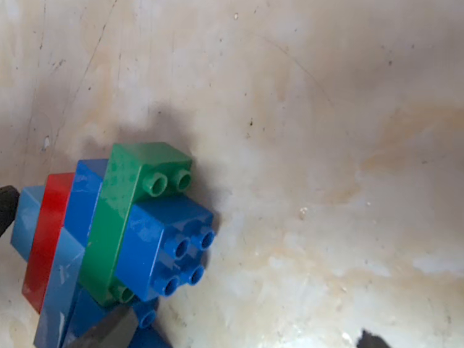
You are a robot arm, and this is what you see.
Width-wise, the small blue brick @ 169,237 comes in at 34 millimetres.
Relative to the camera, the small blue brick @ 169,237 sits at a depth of 164 millimetres.
